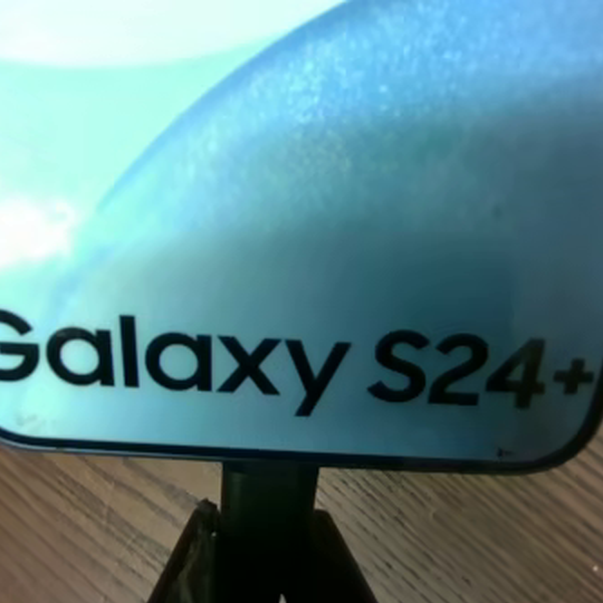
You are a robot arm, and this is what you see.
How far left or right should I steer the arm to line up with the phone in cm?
Right by 0.1 cm
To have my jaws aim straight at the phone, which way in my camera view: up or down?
Up
